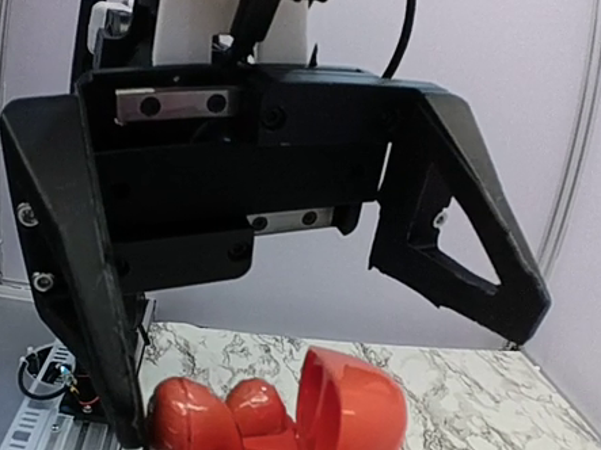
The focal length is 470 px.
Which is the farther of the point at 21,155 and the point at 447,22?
the point at 447,22

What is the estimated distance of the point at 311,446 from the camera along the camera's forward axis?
2.92 inches

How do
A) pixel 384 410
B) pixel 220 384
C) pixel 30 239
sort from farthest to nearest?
1. pixel 220 384
2. pixel 30 239
3. pixel 384 410

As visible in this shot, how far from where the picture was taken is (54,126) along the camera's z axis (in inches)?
3.65

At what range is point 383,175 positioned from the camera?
16.8 cm

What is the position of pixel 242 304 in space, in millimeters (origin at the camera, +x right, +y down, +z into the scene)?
(-98, 134, 778)

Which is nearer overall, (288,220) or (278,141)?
(278,141)

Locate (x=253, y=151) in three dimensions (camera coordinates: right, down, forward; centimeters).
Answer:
(-1.4, -2.3, 14.3)

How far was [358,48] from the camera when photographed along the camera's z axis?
692 millimetres

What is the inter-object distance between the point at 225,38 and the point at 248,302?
673 mm

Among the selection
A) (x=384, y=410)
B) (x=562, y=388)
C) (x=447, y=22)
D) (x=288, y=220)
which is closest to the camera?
(x=384, y=410)

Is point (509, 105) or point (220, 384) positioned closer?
point (220, 384)

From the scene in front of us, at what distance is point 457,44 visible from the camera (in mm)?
721

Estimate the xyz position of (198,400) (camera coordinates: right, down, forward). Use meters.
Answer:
(-0.017, 0.030, 0.075)

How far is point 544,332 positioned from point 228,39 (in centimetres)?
91.1

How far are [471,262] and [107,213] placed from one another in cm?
81.3

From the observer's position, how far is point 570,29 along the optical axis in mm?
750

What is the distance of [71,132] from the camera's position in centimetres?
9.3

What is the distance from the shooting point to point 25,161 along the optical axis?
0.09m

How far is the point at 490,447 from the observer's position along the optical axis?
0.55 m

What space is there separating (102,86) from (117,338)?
0.265 feet

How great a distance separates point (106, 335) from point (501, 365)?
0.85m

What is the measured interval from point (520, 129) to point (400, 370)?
1.571 ft
